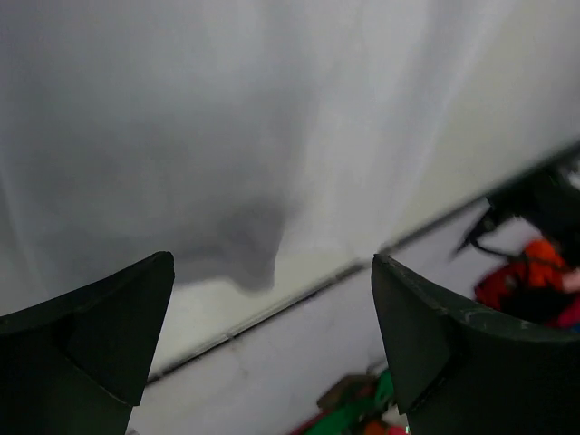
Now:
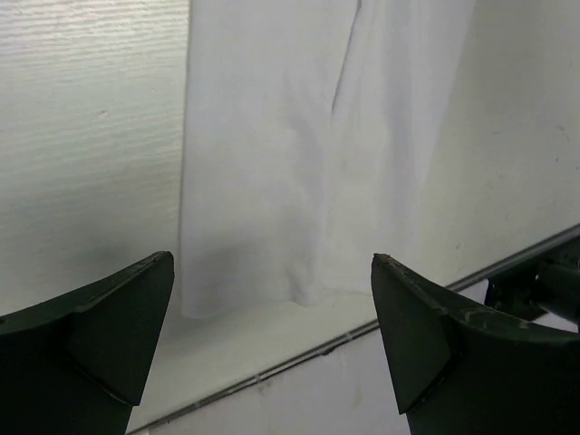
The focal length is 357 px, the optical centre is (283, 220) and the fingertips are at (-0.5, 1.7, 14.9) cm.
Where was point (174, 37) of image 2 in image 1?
out of view
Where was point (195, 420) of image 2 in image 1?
[158, 389]
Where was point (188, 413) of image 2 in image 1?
[152, 384]
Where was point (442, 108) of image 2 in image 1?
out of view
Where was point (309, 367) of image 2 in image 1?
[289, 314]
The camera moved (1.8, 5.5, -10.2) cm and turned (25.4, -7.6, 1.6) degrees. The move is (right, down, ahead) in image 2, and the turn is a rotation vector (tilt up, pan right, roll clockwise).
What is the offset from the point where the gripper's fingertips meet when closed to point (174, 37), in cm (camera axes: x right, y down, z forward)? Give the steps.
In image 1: out of view, so can't triangulate
Depth by eye ≈ 20.1 cm
Right of the camera = (x - centre x) * depth / focal length = (174 - 283) * 20.1 / 357 = -6.1 cm
Down from the camera = (y - centre y) * depth / focal length = (37 - 220) * 20.1 / 357 = -10.3 cm
From the fingertips = (right, down, depth) - fingertips = (-6.1, -10.3, 20.1) - (-0.5, 1.7, 14.9) = (-5.6, -12.0, 5.2) cm
Is that point where the fingertips would close? no
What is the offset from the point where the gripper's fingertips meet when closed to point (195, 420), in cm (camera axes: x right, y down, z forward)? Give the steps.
In image 1: (158, 389)
Lens distortion: small
Without the rotation = (158, 389) rotated by (-25.4, 7.6, -1.6) degrees = (179, 644)
Parallax in y = 644 - 420 = 224 px
Pixels from centre = 644 - 220 = 424 px
Depth = (focal length * move down - pixels from centre * move ahead) / parallax = (357 * 5.5 - 424 * (-10.2)) / 224 = (1963.5 - (-4324.8)) / 224 = 6288.3 / 224 = 28.1 cm
Right of the camera ≈ -7.0 cm
Down from the camera ≈ 16.0 cm
From the fingertips = (right, down, depth) - fingertips = (-7.0, 16.0, 28.1) - (-0.5, 1.7, 14.9) = (-6.5, 14.3, 13.2) cm
Is that point where the fingertips would close? no
